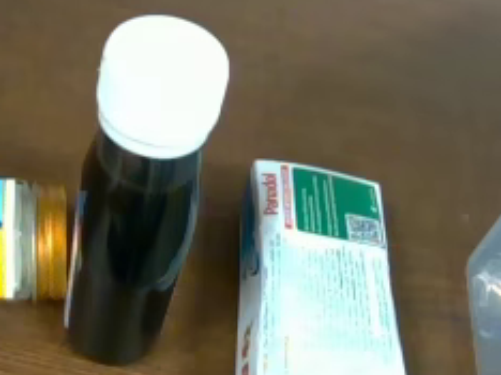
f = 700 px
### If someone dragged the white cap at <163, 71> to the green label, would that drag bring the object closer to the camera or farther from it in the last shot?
farther

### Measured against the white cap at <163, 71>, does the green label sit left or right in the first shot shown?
right

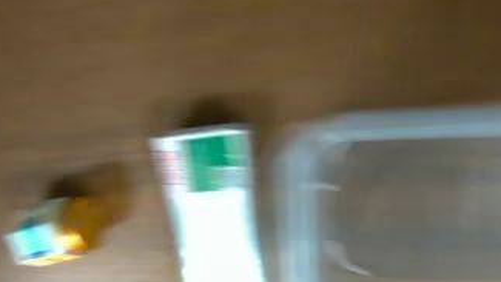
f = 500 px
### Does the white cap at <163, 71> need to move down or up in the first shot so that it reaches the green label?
down

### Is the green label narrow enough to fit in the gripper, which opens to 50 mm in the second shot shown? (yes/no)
yes

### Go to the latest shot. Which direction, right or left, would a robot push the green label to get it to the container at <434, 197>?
right

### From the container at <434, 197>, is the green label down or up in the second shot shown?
up

